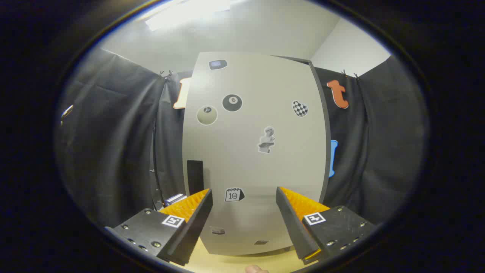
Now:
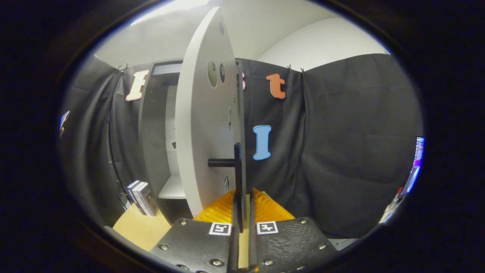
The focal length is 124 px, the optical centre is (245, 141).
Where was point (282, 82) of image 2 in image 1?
[342, 89]
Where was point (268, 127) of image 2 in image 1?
[335, 142]
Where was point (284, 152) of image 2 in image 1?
[348, 170]
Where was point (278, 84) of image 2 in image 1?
[340, 92]
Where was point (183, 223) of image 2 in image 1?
on the gripper
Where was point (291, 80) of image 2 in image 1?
[349, 87]
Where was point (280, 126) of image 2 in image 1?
[346, 140]
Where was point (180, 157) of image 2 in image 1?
moved
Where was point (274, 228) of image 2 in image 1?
on the gripper
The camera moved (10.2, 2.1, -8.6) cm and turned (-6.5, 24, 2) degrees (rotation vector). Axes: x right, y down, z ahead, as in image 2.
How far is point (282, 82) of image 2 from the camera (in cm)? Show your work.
Same point in image 1: (342, 89)
Lens distortion: too large to triangulate
Estimated depth ≈ 97.5 cm
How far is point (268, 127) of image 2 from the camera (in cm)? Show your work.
Same point in image 1: (335, 142)
Lens distortion: too large to triangulate
Estimated depth ≈ 99.4 cm
